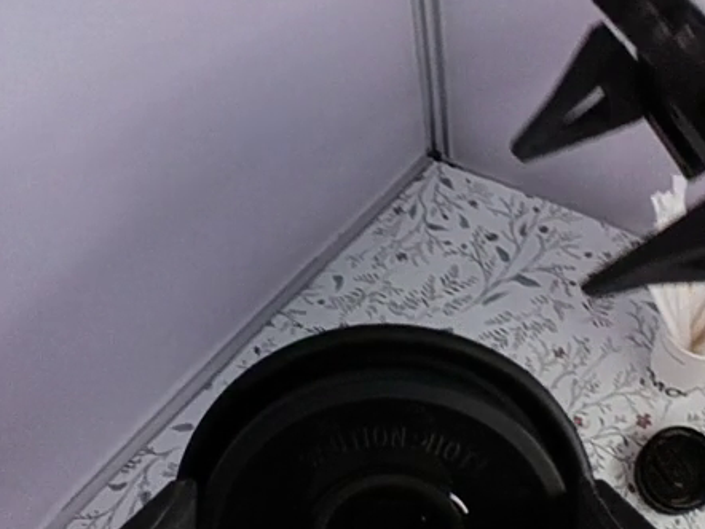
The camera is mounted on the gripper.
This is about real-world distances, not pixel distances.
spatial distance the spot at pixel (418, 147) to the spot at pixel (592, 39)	646 mm
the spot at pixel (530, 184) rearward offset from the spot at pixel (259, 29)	286 mm
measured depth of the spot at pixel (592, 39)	227 mm
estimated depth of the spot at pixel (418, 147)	868 mm
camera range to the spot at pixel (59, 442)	527 mm
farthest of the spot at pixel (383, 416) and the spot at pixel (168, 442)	The spot at pixel (168, 442)
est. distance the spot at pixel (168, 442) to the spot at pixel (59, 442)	128 mm
